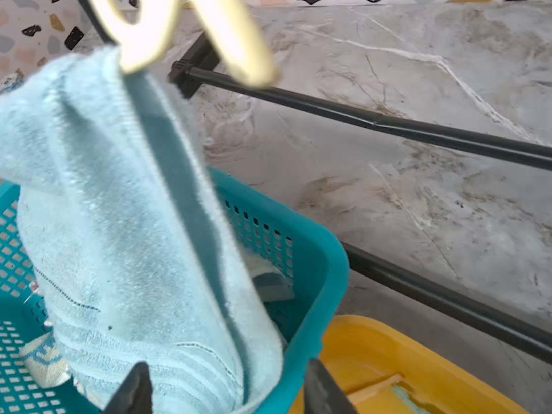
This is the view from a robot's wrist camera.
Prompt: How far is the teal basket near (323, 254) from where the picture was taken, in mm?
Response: 236 mm

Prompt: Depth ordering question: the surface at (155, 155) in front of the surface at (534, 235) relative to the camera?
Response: yes

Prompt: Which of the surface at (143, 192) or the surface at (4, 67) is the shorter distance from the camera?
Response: the surface at (143, 192)

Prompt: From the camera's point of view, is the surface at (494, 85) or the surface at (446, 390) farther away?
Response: the surface at (494, 85)

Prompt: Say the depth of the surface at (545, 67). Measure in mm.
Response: 413 mm

